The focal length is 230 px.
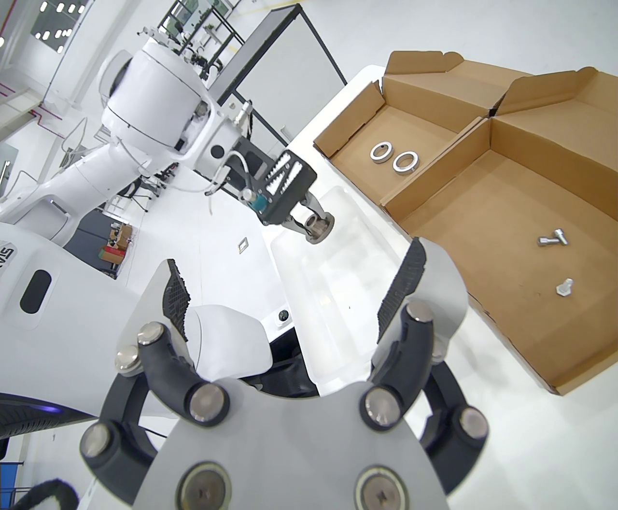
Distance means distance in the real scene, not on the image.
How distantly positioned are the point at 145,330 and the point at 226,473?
0.171 ft

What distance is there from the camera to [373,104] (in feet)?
1.914

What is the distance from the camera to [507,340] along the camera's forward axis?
0.887 feet

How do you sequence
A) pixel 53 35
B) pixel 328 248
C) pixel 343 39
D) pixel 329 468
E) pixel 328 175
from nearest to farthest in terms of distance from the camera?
1. pixel 329 468
2. pixel 328 248
3. pixel 328 175
4. pixel 343 39
5. pixel 53 35

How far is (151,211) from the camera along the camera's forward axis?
5.481 m

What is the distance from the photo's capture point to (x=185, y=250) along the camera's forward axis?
132.57 inches

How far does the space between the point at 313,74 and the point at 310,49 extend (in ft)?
0.285

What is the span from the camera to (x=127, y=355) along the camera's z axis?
0.245ft

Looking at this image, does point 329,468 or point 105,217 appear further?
point 105,217

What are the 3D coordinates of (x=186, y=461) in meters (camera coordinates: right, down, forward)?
(-0.023, 0.047, 0.048)

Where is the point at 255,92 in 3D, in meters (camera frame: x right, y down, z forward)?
(-0.150, -0.613, 0.907)

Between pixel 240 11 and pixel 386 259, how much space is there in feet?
22.332

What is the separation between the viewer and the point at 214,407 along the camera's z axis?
5.4cm

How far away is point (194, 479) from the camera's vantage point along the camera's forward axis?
4.5 centimetres

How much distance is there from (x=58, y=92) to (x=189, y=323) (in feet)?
24.595

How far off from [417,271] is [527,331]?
31.9cm

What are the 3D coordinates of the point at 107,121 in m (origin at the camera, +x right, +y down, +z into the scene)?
(-0.193, -0.130, 0.234)

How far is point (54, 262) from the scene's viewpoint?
33.6 cm

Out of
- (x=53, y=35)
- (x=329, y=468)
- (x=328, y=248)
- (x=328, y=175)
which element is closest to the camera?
(x=329, y=468)

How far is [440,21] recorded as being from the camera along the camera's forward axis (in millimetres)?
1586

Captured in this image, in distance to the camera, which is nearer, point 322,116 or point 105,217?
point 322,116

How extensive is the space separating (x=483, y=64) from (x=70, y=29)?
7.369 m
